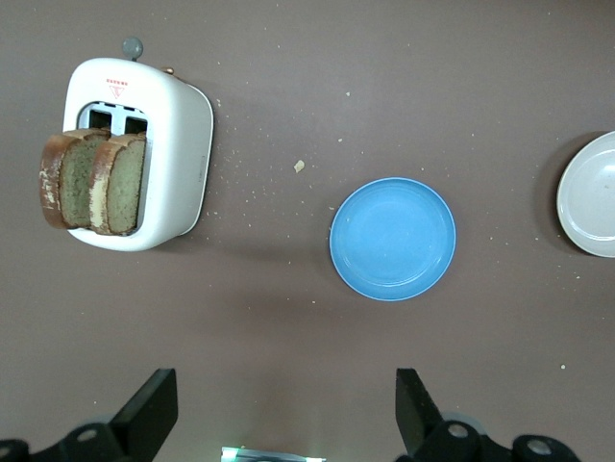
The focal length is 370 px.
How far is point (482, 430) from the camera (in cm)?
67.4
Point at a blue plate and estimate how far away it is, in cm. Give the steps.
Pixel: (391, 243)
Endpoints: (330, 239), (455, 239)
Size in the image = 455 − 330 = 125 px
True size ≈ 19.9 cm
Depth = focal length × true size / size in the image = 370 × 19.9 / 125 = 58.9 cm
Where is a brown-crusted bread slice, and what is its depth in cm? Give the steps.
Pixel: (67, 159)
Endpoints: (56, 227), (79, 129)
Size in the image = √((79 − 56)² + (227 − 129)²) = 101 px
True size ≈ 10.6 cm
Depth = focal length × true size / size in the image = 370 × 10.6 / 101 = 38.8 cm
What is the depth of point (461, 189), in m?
0.59
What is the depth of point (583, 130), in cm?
57.2
